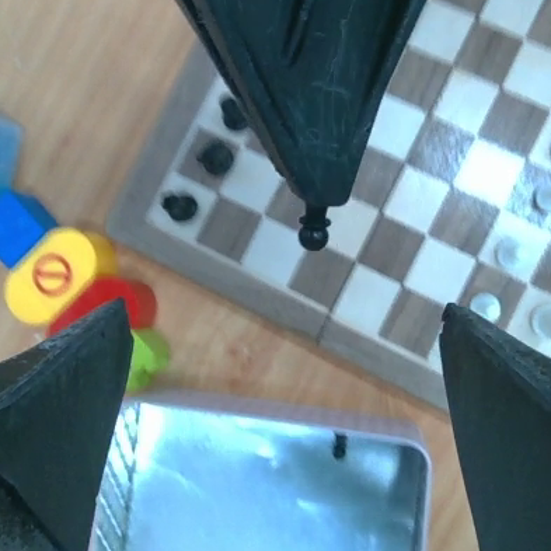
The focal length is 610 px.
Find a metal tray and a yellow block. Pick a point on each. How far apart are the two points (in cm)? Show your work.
Metal tray: at (265, 488), depth ≈ 35.7 cm
Yellow block: at (72, 257), depth ≈ 35.3 cm
Offset in the image plane ≈ 17.7 cm
Depth offset = 35.7 - 35.3 = 0.4 cm
Total distance = √(offset in the image plane² + depth offset²) = √(17.7² + 0.4²) = 17.7 cm
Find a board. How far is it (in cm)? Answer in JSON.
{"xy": [501, 67], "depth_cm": 33.7}
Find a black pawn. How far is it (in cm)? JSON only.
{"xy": [178, 203], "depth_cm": 34.2}
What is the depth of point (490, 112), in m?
0.335
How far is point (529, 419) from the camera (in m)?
0.094
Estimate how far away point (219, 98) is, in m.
0.356
